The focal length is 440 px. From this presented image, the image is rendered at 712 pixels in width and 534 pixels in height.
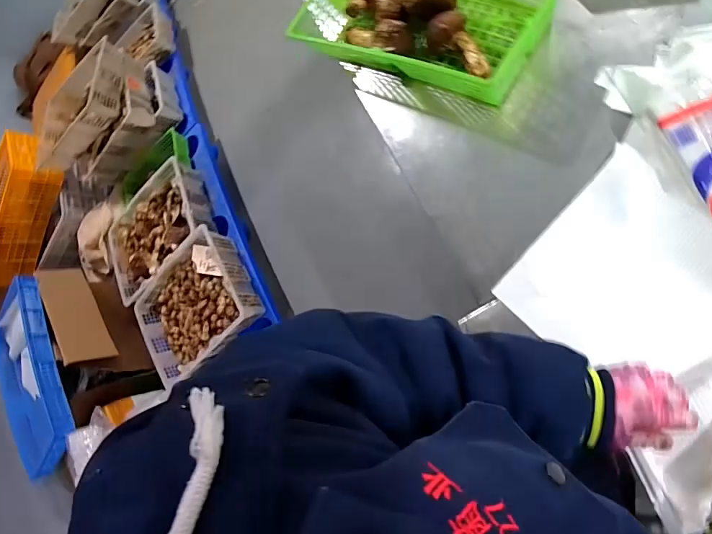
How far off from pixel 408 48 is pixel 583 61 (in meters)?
0.244

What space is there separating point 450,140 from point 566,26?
0.823ft

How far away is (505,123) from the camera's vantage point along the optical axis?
21.93 inches

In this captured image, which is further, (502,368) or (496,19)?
(496,19)

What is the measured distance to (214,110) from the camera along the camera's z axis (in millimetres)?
1975

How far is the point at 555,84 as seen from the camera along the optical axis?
53.3 centimetres

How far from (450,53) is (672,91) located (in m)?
0.306

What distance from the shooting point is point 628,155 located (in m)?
0.479

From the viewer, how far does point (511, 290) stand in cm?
53.5

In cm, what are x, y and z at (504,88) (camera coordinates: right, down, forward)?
(17.7, -24.3, 53.0)

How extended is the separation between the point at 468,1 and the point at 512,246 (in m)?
0.401

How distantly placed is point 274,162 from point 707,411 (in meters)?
1.652

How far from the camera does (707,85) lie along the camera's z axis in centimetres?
37.6

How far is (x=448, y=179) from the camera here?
0.581 m

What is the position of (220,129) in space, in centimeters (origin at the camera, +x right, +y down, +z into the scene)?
(-65.8, -64.5, 193.8)

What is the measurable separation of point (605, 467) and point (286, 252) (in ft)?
4.427

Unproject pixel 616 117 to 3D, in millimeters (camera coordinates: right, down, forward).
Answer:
(325, -217, 495)

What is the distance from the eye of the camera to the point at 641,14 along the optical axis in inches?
19.15

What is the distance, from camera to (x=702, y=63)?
0.400 m
